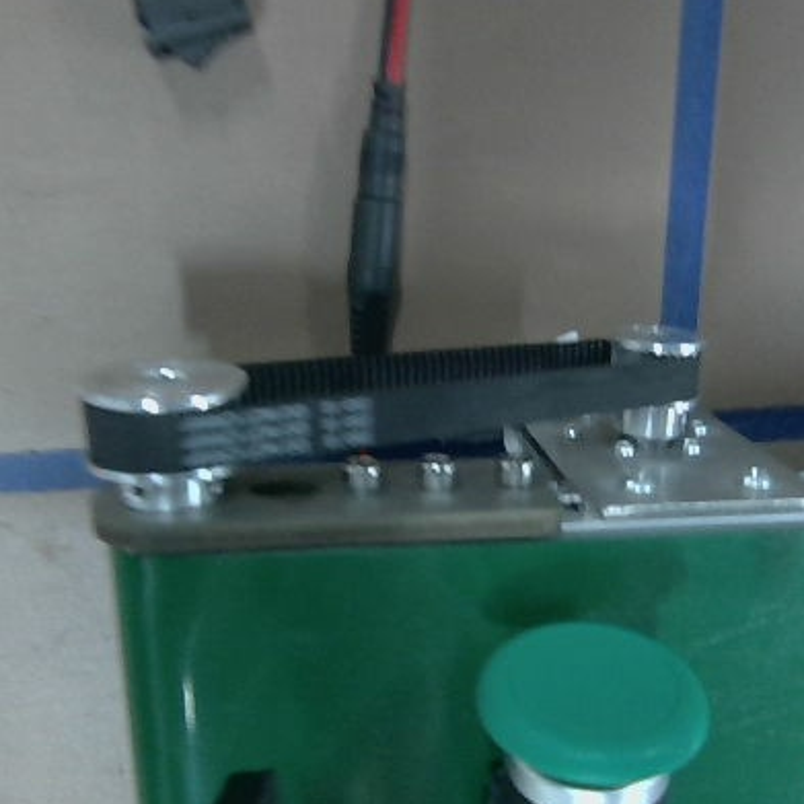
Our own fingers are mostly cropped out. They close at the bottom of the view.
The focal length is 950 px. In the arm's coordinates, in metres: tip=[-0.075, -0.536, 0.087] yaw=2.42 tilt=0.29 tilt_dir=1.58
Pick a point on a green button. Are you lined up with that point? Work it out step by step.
Green button: pixel (593, 710)
Where the gripper would land: (538, 796)
Gap right in the picture ~ 0.009 m
Gap up in the picture ~ 0.014 m
Picture right, in the arm's axes = (cos(yaw), sin(yaw)) = (cos(2.42), sin(2.42)) = (-0.751, 0.661)
Picture up, in the arm's axes = (-sin(yaw), cos(yaw)) = (-0.661, -0.751)
Move = gap right * picture right + gap up * picture up = 0.009 * (-0.751, 0.661) + 0.014 * (-0.661, -0.751) = (-0.016, -0.005) m
Target = tip + move = (-0.075, -0.536) + (-0.016, -0.005) = (-0.091, -0.541) m
Distance to move = sqrt((-0.016)**2 + (-0.005)**2) = 0.017 m
Lined up (within 0.02 m)? 0.017 < 0.02, so yes
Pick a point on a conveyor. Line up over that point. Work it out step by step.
Conveyor: pixel (315, 679)
Where the gripper would land: (538, 796)
Gap right in the picture ~ -0.035 m
Gap up in the picture ~ 0.011 m
Picture right, in the arm's axes = (cos(yaw), sin(yaw)) = (cos(2.42), sin(2.42)) = (-0.751, 0.661)
Picture up, in the arm's axes = (-sin(yaw), cos(yaw)) = (-0.661, -0.751)
Move = gap right * picture right + gap up * picture up = -0.035 * (-0.751, 0.661) + 0.011 * (-0.661, -0.751) = (0.019, -0.031) m
Target = tip + move = (-0.075, -0.536) + (0.019, -0.031) = (-0.056, -0.567) m
Distance to move = sqrt(0.019**2 + (-0.031)**2) = 0.036 m
Lined up already (within 0.02 m)? 0.036 >= 0.02, so no
